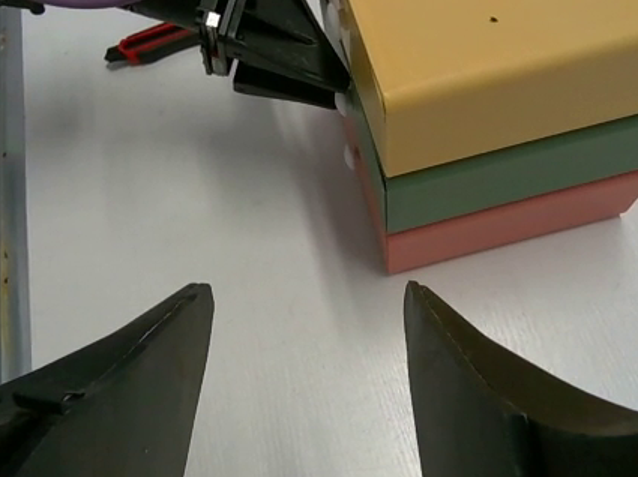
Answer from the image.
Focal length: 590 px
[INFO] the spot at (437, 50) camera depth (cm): 27.5
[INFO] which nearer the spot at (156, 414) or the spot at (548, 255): spot at (156, 414)
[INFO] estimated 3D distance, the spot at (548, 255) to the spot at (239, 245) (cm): 24.8
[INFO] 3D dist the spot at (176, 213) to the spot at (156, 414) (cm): 41.8
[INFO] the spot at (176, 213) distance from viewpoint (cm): 51.0
